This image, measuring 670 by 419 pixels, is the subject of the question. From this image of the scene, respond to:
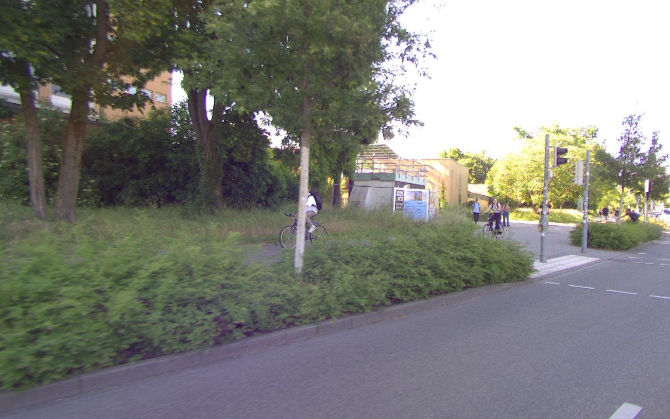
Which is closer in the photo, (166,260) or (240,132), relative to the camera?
(166,260)

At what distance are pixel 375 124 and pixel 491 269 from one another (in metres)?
3.63

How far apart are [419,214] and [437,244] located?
12.3 metres

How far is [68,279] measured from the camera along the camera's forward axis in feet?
13.0

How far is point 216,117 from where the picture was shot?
1263 centimetres

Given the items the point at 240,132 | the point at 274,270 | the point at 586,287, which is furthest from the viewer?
the point at 240,132

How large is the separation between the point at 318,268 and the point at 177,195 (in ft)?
55.6

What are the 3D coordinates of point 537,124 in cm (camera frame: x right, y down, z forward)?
(2456, -983, 5122)

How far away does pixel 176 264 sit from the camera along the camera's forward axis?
4.68 meters

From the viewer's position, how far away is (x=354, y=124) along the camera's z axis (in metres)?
5.90

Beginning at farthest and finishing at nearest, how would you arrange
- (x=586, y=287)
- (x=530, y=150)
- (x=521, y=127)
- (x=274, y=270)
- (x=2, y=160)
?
(x=521, y=127), (x=530, y=150), (x=2, y=160), (x=586, y=287), (x=274, y=270)

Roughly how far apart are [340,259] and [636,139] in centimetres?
1784

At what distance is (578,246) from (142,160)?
62.8 ft

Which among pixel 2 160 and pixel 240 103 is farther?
pixel 2 160

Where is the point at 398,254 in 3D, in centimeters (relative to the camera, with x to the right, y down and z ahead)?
(106, 72, 717)

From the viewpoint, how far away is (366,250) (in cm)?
690

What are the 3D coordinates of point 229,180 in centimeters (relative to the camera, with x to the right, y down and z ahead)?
(-534, -143, 2180)

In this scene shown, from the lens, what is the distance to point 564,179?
36.2m

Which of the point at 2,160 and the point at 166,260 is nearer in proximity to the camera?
the point at 166,260

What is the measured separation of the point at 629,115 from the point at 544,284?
15189 mm

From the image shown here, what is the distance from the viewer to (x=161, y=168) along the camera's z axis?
22325 mm

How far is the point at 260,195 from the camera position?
24.3 m

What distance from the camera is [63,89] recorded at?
9.62 meters
